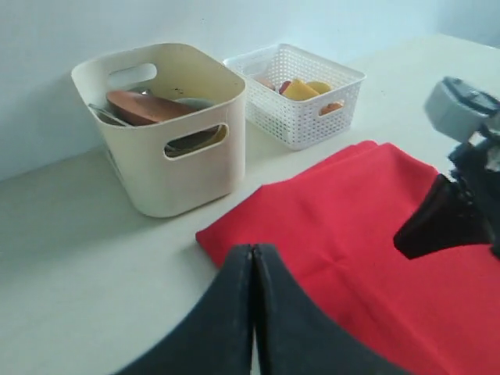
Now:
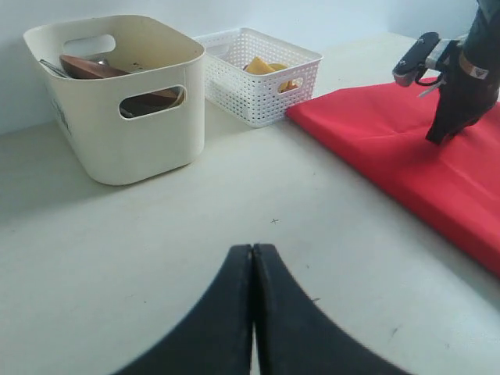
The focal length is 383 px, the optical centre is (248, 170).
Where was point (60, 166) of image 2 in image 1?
[109, 198]
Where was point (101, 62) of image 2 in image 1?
[144, 92]
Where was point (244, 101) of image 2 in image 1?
[283, 125]
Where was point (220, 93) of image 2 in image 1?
[260, 115]
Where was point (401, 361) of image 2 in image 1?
out of view
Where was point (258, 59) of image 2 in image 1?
[297, 81]
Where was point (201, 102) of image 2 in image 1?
[243, 135]
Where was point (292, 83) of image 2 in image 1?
[333, 105]
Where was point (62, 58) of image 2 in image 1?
[108, 98]
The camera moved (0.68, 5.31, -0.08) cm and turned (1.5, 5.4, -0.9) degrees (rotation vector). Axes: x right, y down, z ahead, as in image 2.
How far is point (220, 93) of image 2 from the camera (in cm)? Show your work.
In image 1: (260, 115)
Lens distortion: small
Without the rotation = (260, 115) rotated by (-1.5, -5.4, 0.9) degrees = (225, 125)
Parallax in y = 125 - 93 = 32 px
Pixels from centre = 125 - 170 = -45 px
Depth = (focal length * move down - pixels from centre * move ahead) / parallax = (383 * 5.31 - (-45) * (-0.08)) / 32 = (2033.73 - 3.6) / 32 = 2030.13 / 32 = 63.4 cm
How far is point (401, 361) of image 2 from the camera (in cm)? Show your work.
In image 1: out of view, so can't triangulate
Estimated depth: about 30.7 cm
